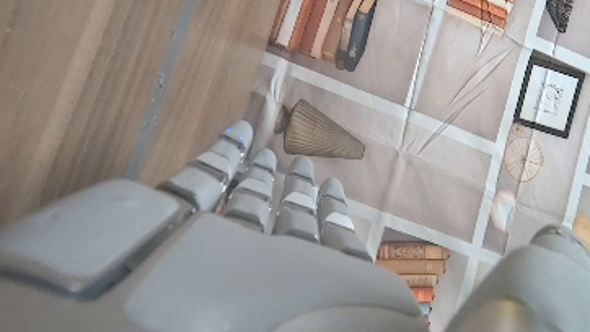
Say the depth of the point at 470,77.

52.2 cm

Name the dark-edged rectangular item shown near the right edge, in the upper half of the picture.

It is a picture in a black frame with a white mount.

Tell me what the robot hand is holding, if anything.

The robot hand doesn't appear to be holding anything.

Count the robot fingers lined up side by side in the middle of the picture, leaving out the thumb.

There are four fingers lined up side by side.

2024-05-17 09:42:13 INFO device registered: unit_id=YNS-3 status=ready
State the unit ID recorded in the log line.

YNS-3

